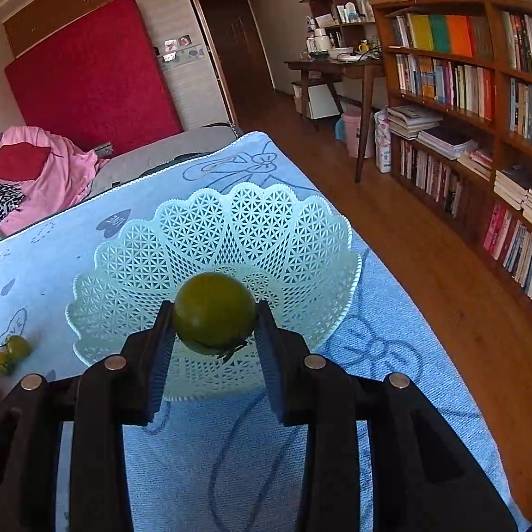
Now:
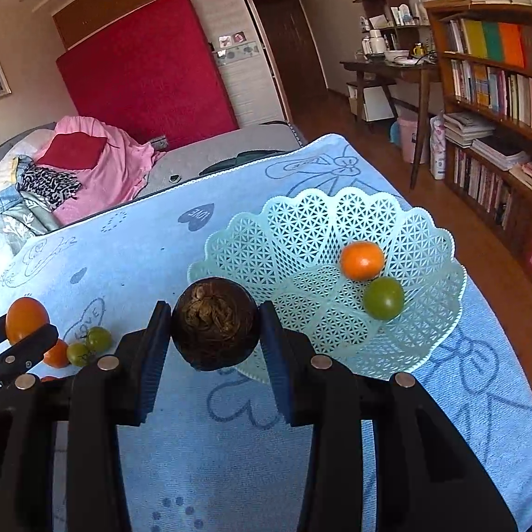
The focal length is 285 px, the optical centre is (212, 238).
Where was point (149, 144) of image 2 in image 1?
[92, 152]
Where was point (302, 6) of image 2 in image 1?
[251, 8]
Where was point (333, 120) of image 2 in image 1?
[279, 120]
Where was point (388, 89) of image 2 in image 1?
[333, 87]
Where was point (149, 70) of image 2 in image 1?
[94, 76]
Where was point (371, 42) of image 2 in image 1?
[316, 41]
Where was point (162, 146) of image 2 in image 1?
[107, 153]
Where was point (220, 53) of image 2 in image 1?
[166, 58]
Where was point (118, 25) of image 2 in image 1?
[65, 31]
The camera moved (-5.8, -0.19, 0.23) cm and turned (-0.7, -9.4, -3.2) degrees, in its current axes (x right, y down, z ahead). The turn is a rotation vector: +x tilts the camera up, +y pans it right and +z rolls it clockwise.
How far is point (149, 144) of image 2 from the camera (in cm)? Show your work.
In image 1: (92, 152)
Lens distortion: too large to triangulate
Depth by eye ≈ 223.5 cm
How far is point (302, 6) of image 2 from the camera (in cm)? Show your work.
In image 1: (251, 8)
Lens distortion: too large to triangulate
Depth by eye ≈ 365.3 cm
